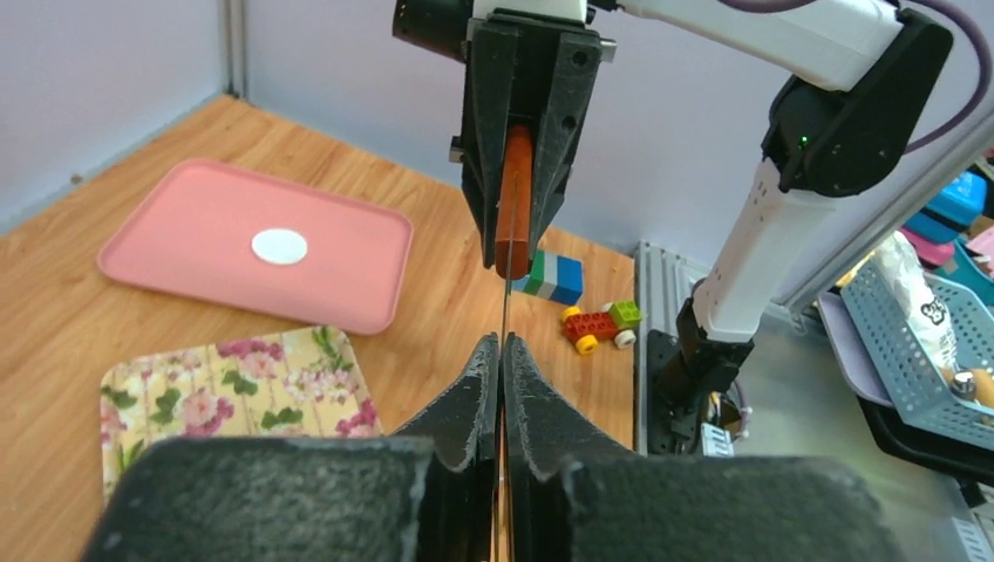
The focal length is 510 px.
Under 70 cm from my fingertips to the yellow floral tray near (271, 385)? yes
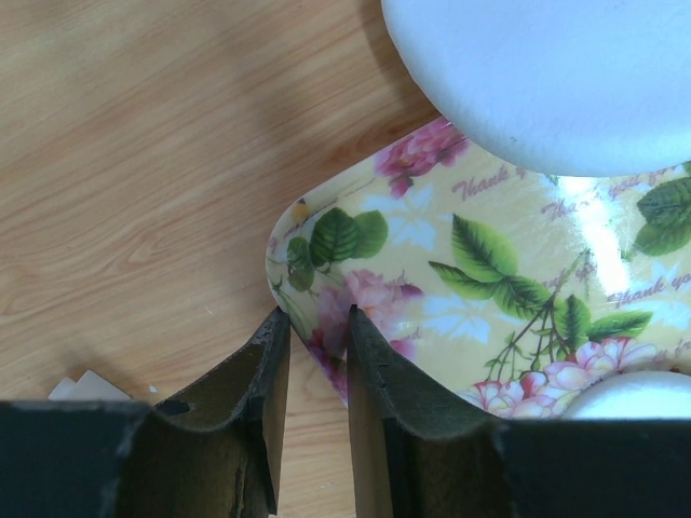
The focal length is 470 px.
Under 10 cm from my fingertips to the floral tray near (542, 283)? yes
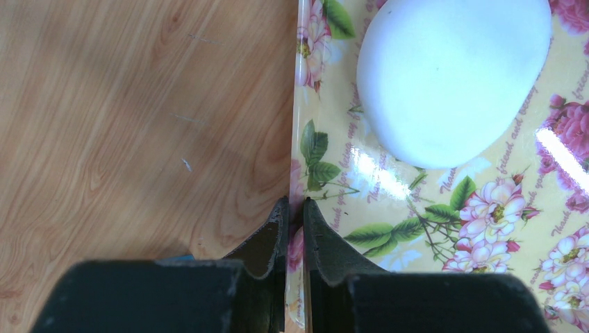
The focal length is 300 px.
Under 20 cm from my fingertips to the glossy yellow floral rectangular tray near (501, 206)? yes
